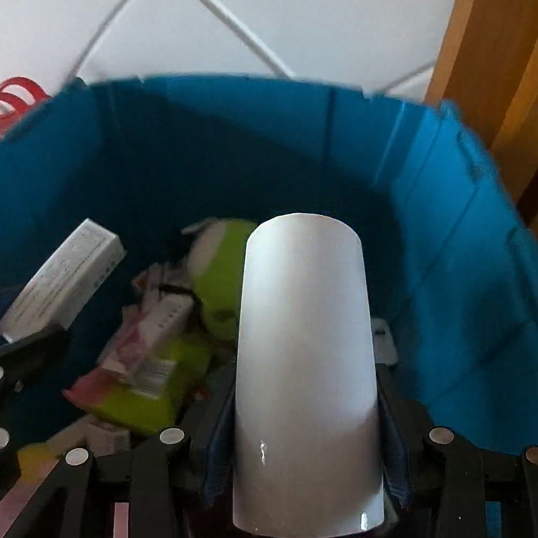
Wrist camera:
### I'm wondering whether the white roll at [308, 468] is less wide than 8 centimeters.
yes

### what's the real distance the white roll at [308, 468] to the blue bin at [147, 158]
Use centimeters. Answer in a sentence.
My estimate is 35.6 centimeters.

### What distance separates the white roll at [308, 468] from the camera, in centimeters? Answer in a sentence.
That's 7.5 centimeters.

